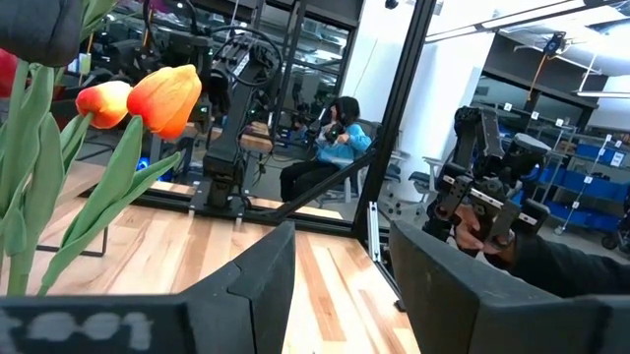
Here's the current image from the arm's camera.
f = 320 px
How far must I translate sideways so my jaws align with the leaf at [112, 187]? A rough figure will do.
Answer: left 13 cm
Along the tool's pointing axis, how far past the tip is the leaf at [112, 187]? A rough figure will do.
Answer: 8 cm
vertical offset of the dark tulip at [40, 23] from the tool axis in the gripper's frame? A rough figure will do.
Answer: up 8 cm
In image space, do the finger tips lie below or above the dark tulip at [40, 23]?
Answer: below
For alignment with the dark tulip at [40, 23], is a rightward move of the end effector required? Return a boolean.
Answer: false
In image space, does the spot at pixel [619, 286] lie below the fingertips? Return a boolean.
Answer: true
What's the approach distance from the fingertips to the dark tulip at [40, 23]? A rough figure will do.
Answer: 8 cm
